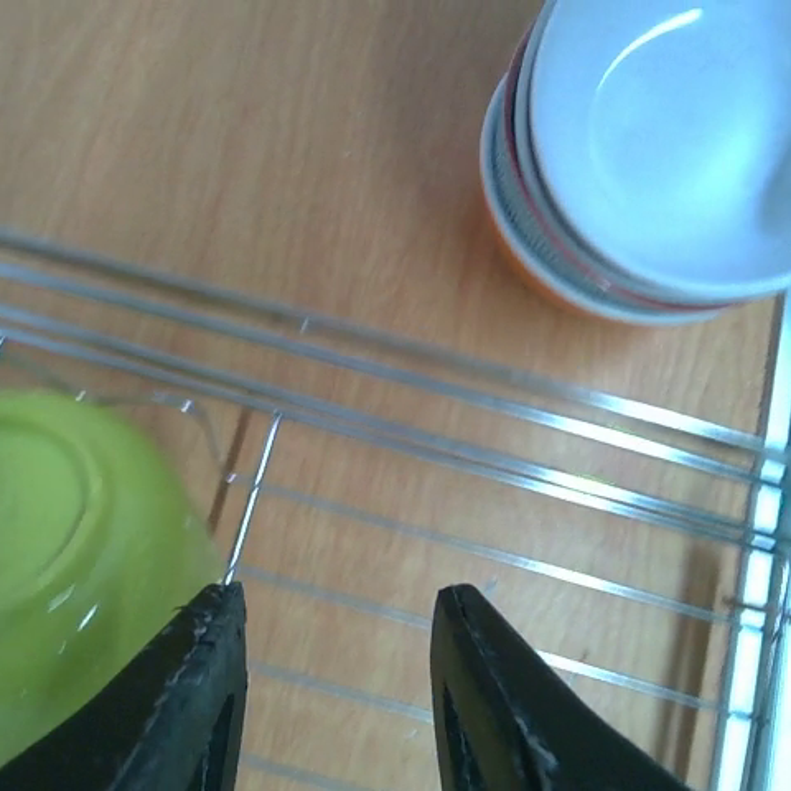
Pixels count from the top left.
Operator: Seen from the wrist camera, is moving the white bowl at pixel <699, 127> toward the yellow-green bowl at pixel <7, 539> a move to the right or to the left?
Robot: left
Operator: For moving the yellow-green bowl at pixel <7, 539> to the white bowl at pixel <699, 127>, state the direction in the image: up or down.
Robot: up
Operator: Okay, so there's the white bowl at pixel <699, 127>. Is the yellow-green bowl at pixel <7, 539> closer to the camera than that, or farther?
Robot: closer
